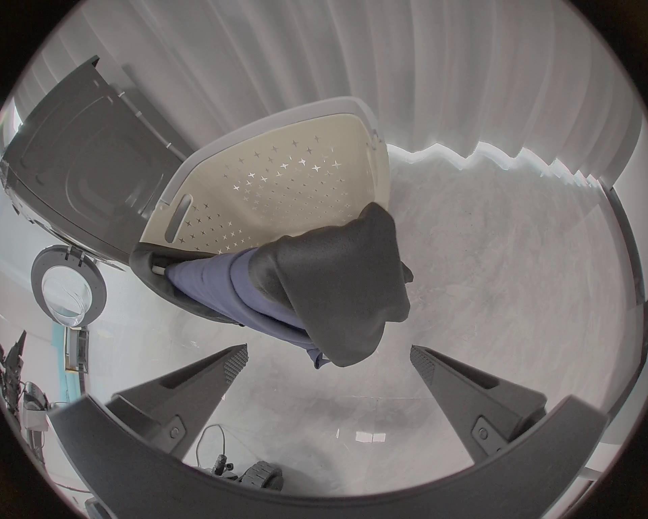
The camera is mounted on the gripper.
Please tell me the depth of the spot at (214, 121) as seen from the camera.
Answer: About 49.7 centimeters from the camera.
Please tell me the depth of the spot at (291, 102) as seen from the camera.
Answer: About 40.5 centimeters from the camera.
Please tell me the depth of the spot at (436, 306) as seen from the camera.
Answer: About 36.3 centimeters from the camera.
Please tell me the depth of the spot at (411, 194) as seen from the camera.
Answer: About 50.7 centimeters from the camera.
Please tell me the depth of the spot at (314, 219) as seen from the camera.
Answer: About 46.9 centimeters from the camera.
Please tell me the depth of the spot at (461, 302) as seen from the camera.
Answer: About 34.7 centimeters from the camera.
